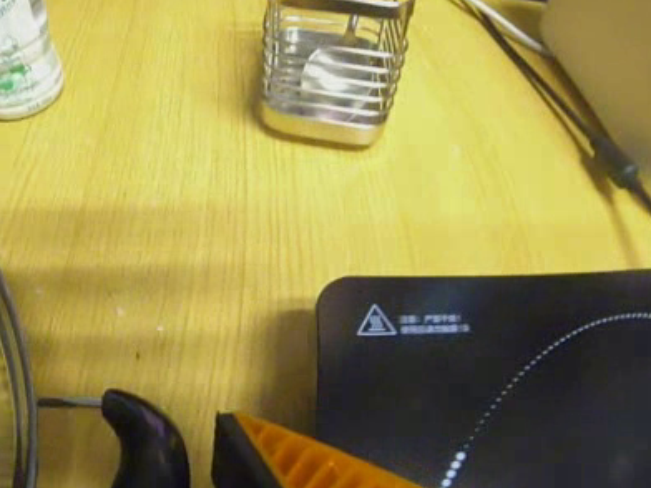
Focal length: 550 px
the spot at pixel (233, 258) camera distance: 258 millimetres.
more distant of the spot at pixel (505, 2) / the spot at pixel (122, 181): The spot at pixel (505, 2).
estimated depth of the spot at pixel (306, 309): 248 millimetres.
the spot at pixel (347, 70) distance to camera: 287 millimetres.
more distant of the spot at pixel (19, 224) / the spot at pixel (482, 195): The spot at pixel (482, 195).
